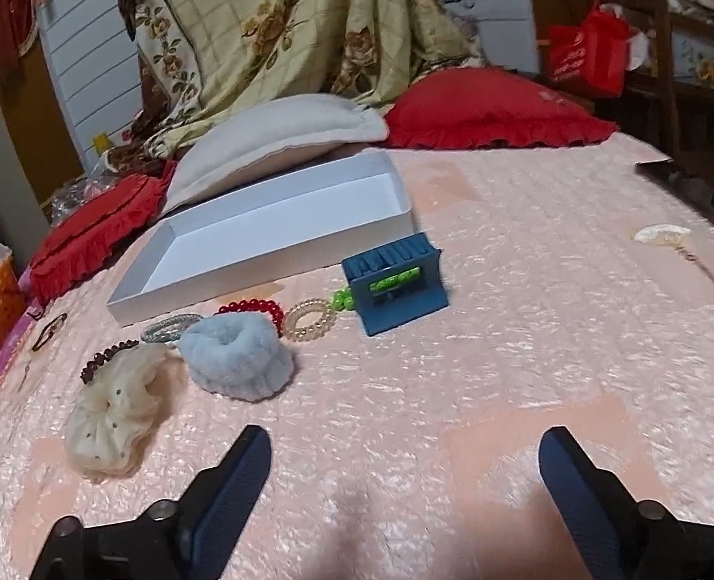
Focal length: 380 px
Input: Please tell me the depth of the empty white tray at (x=272, y=256) as seen from the camera. Don't use digits.
Output: thirty-three centimetres
Input: If you stretched a string from the point at (x=353, y=566) straight to the cream scrunchie at (x=112, y=422), how long would it be? Don't use digits.
Output: nineteen centimetres
Input: What's the depth of the point at (x=206, y=142) in this frame? Don't use digits.
Output: sixty-two centimetres
Input: Which of these is closer to the viewer: the point at (x=442, y=513) or the pale blue scrunchie?
Output: the point at (x=442, y=513)
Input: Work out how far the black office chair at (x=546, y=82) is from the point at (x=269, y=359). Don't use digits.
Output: no black office chair visible
